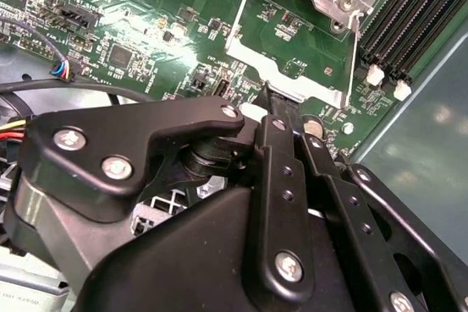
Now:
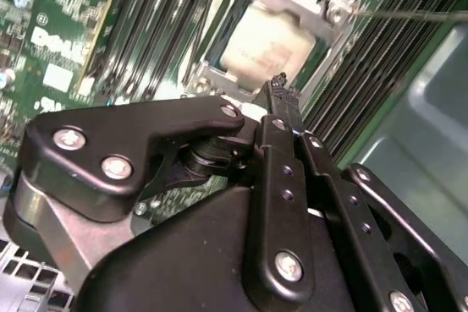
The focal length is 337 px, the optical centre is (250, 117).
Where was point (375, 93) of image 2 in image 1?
out of view
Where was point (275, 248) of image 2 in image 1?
on the gripper
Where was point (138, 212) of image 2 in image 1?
hidden
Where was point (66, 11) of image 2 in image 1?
out of view
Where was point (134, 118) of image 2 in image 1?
on the gripper
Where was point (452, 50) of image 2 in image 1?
out of view
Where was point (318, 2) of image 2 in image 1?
out of view
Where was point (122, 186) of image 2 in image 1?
on the gripper
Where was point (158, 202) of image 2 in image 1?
hidden
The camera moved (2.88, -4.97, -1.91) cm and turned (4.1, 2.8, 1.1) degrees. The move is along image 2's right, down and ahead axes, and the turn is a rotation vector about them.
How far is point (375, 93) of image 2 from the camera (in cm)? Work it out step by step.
In image 1: out of view, so can't triangulate
Depth ≈ 20.5 cm
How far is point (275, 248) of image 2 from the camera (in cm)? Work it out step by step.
In image 1: it moves with the camera, so can't triangulate
Depth ≈ 6.6 cm
